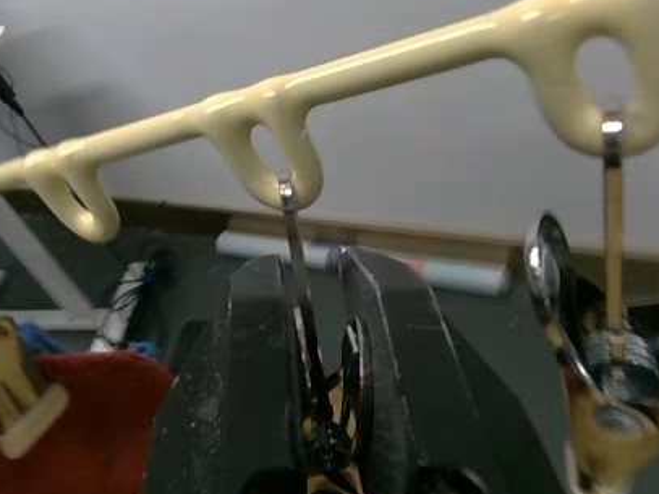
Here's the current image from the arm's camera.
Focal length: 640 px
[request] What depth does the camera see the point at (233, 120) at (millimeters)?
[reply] About 105 mm.
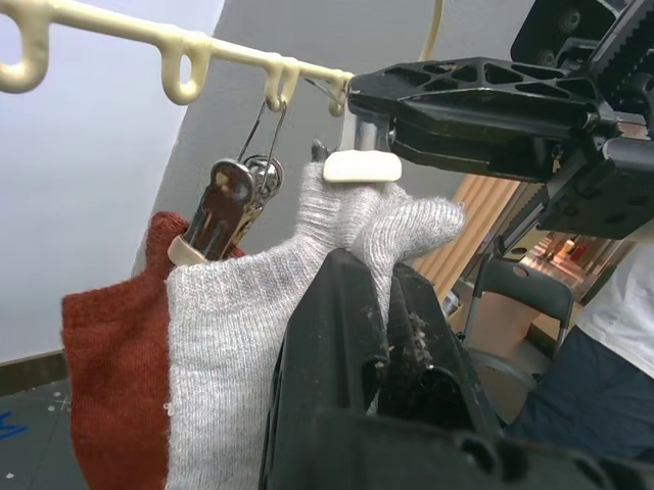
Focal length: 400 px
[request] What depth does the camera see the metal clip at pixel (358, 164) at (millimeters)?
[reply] About 104 mm.
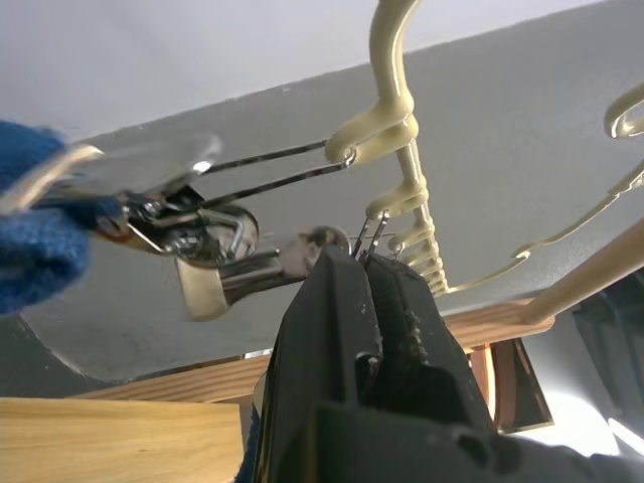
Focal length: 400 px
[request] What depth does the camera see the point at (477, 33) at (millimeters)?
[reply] About 700 mm.
